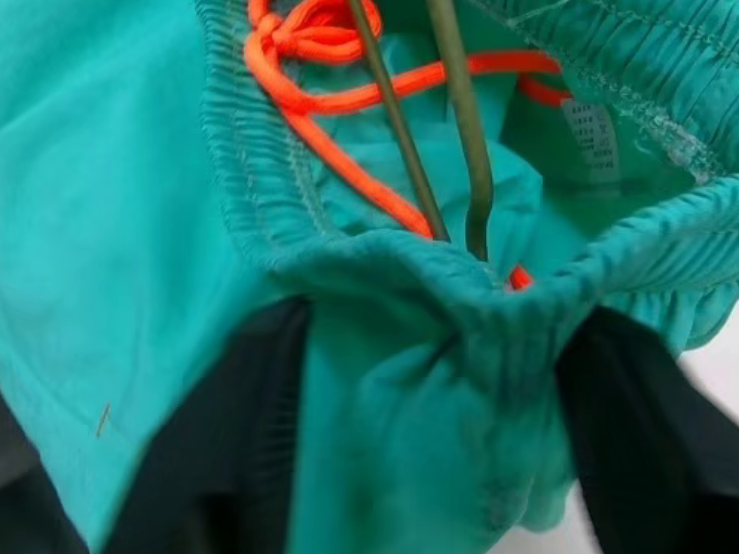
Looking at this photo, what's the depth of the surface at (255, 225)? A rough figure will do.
The camera is separated from the surface at (255, 225) by 11 cm.
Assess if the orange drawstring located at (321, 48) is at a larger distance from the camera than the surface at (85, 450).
no
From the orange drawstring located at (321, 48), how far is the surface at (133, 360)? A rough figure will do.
A string stretched from the orange drawstring located at (321, 48) to the surface at (133, 360) would measure 8 cm.
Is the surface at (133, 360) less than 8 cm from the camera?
no
